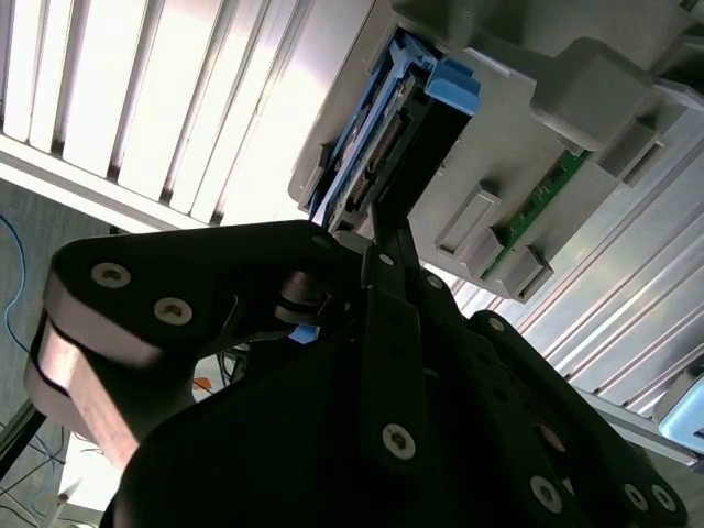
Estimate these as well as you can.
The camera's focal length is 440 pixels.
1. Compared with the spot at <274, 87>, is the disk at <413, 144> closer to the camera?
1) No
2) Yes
2)
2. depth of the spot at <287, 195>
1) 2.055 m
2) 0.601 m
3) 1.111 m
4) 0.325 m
4)
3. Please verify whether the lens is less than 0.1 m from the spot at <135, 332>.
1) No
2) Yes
2)
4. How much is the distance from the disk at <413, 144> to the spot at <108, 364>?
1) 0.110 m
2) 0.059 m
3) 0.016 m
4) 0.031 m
1)
